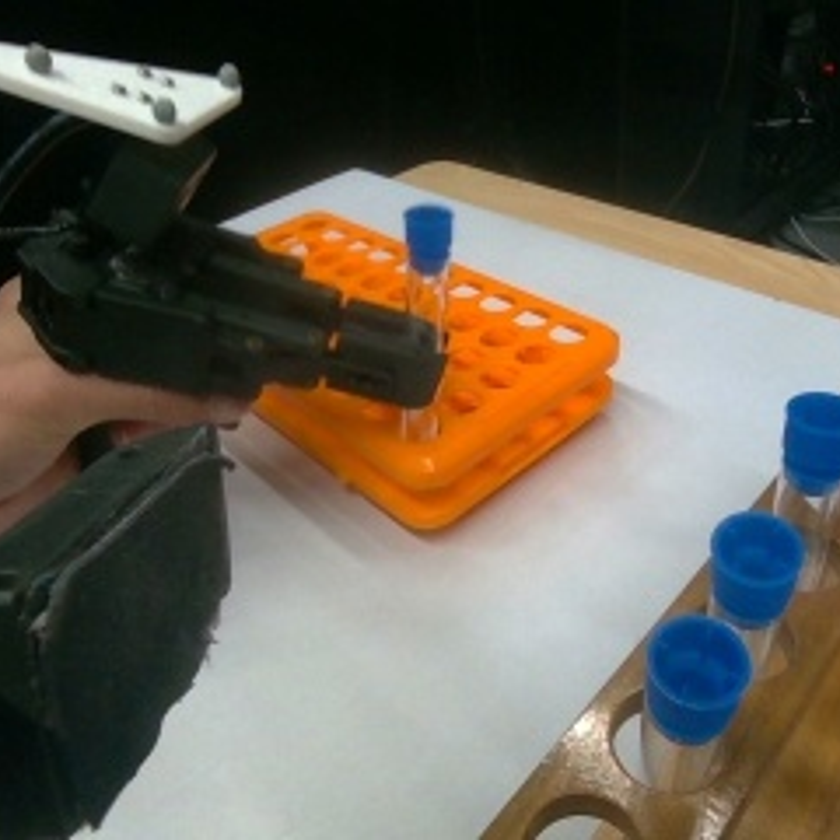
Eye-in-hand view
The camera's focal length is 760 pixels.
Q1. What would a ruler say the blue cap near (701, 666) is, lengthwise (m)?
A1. 0.021

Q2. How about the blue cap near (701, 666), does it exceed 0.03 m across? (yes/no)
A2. no

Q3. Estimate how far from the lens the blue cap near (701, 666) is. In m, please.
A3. 0.120

